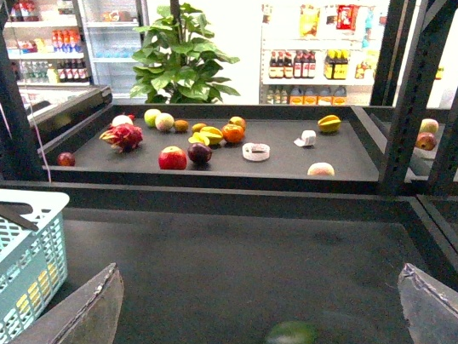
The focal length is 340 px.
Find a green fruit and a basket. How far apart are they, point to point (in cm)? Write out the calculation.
Green fruit: at (289, 340), depth ≈ 52.9 cm
Basket: at (19, 272), depth ≈ 52.2 cm
Difference across the image ≈ 43.4 cm
Depth difference = 52.9 − 52.2 = 0.7 cm
Total distance = √(difference across the image² + depth difference²) = √(43.4² + 0.7²) = 43.4 cm
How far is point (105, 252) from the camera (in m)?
0.790
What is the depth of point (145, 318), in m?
0.623
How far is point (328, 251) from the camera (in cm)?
76.5
